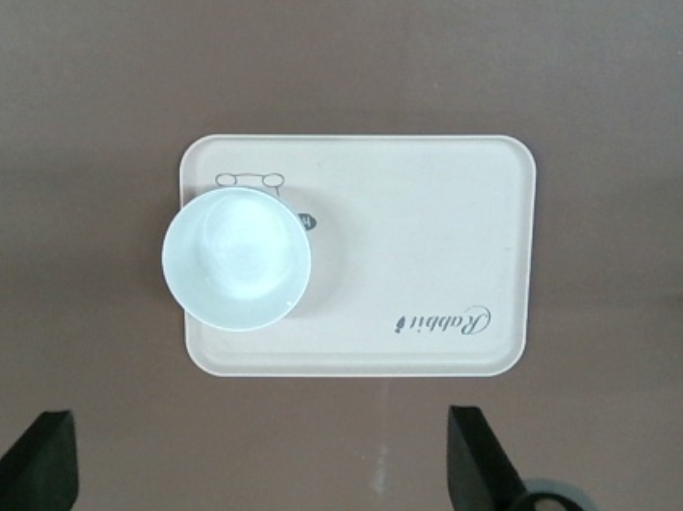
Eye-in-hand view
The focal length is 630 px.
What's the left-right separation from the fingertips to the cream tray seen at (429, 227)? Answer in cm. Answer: 12.0 to the right
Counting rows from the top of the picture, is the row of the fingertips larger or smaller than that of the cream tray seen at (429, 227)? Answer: Larger
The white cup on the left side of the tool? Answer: Yes
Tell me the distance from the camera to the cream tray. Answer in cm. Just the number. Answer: 55.4
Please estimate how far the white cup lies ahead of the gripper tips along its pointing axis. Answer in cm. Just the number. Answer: 37.8
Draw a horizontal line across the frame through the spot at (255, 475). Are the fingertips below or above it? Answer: Above
